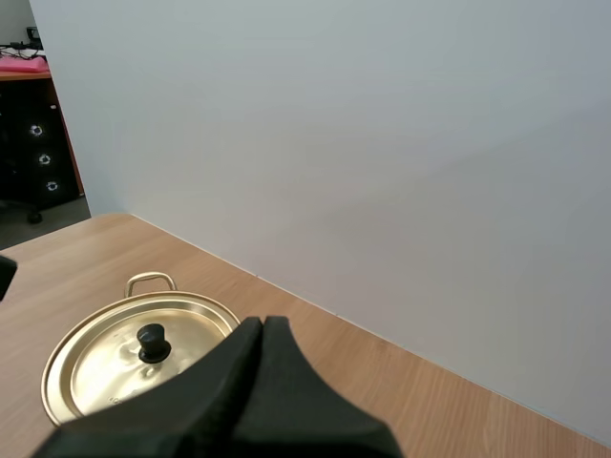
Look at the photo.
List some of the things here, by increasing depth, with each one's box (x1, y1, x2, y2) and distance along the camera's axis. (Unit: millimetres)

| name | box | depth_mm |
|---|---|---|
| gold pot lid | [42, 272, 240, 425] | 335 |
| black computer tower | [0, 85, 79, 210] | 1579 |

